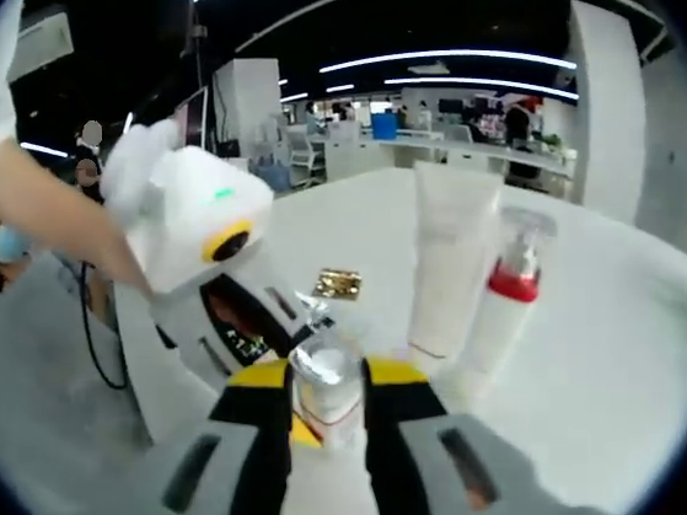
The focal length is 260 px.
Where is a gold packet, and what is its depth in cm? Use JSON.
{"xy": [336, 283], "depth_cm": 37.0}
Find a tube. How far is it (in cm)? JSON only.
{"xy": [456, 198], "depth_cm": 14.6}
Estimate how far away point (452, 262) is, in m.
0.16
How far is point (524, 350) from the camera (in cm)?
20.7
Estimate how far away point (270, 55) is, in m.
4.03
